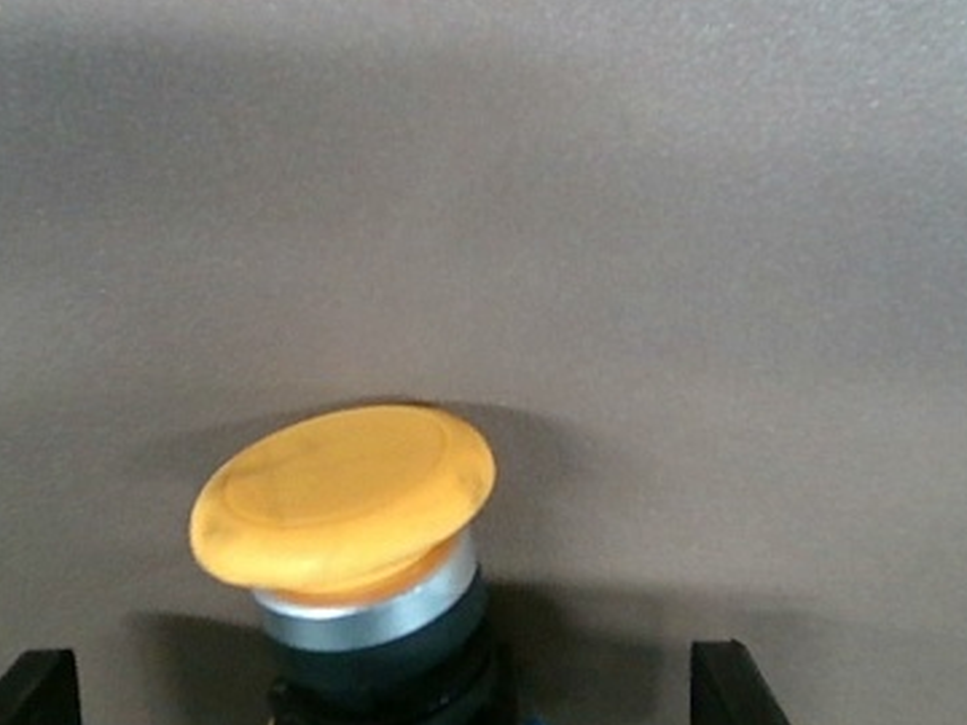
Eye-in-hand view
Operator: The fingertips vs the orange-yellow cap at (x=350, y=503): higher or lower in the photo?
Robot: lower
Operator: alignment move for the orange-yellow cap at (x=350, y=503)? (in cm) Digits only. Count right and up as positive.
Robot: -0.2, +3.7
